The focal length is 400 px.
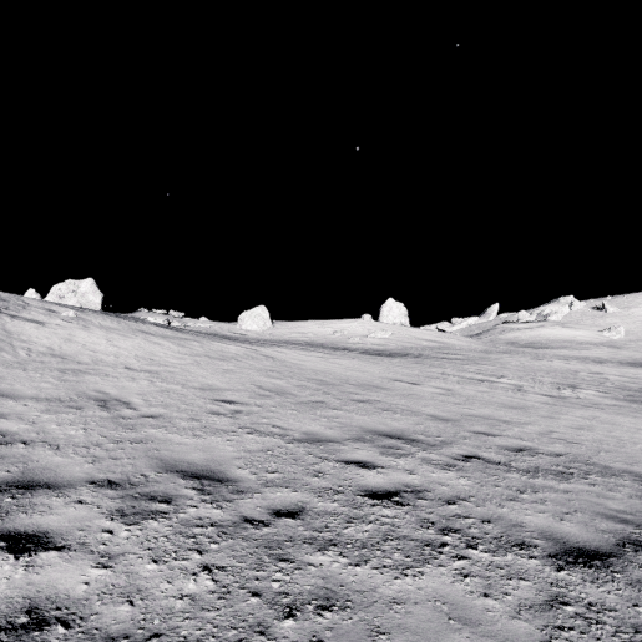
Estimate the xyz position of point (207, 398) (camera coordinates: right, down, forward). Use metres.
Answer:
(-2.61, 1.83, 9.27)

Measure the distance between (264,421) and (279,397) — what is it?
2.41 meters

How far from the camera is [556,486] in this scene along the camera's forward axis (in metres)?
5.90

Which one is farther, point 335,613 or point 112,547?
point 112,547

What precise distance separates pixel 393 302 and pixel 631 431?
34.8 m

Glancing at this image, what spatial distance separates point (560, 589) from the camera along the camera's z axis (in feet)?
10.9

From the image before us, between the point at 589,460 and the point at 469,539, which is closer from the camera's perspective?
the point at 469,539

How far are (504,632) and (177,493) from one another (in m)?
3.42

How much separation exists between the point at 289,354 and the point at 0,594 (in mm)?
16573

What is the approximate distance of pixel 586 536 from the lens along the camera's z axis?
4343mm

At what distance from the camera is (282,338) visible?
33.7 m

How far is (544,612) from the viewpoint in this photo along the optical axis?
9.85ft

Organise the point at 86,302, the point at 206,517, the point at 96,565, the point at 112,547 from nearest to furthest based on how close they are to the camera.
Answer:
the point at 96,565 → the point at 112,547 → the point at 206,517 → the point at 86,302

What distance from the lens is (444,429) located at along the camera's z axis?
28.8ft

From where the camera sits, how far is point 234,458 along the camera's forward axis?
5.77 m

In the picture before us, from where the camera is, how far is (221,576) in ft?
10.4

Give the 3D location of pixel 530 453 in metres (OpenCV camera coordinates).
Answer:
(4.13, 2.64, 7.68)

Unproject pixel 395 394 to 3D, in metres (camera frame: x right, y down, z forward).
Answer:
(2.38, 2.39, 12.53)

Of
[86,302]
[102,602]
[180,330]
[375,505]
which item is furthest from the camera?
[86,302]

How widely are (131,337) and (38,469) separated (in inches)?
454

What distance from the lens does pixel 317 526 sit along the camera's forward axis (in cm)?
408

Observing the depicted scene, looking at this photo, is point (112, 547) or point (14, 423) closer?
point (112, 547)

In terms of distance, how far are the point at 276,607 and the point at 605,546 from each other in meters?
3.64
